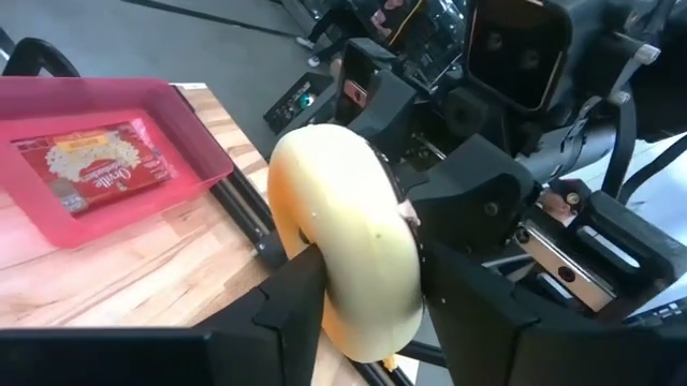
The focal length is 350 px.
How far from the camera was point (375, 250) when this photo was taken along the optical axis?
0.298 feet

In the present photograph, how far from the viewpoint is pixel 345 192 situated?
9.5 centimetres

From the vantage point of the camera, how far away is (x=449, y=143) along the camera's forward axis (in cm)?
17.0

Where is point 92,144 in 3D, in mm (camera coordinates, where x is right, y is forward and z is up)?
(-331, 451, 69)

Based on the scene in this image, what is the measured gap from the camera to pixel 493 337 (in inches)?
2.57

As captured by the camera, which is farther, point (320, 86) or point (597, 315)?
point (320, 86)

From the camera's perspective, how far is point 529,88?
0.455 feet

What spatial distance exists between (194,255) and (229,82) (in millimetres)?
2360

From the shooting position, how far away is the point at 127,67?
1867 mm

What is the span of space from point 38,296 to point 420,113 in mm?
395

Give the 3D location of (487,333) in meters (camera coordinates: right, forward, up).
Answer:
(0.028, 0.067, -0.027)

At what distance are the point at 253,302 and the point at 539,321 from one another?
5.1cm

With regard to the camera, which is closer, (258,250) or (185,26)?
(258,250)

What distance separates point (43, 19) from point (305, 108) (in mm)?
1353

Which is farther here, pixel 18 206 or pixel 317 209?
pixel 18 206

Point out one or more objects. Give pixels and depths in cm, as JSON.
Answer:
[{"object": "flat red packet", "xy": [102, 165], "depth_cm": 44.3}, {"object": "red tray", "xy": [190, 166], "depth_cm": 56.4}]

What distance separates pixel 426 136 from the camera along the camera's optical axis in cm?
17.6

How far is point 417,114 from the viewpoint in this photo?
0.554ft
